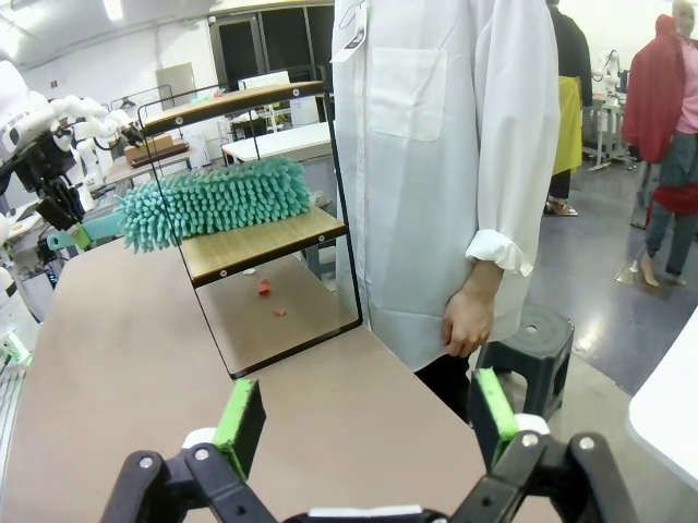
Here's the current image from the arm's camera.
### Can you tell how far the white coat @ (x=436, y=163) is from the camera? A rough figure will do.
53cm

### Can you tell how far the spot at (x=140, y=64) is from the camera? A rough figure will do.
472cm

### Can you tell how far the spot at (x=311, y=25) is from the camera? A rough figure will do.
569cm

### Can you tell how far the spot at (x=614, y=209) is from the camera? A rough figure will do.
256cm

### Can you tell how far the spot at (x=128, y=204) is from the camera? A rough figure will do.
52cm

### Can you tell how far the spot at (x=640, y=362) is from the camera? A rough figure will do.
132cm

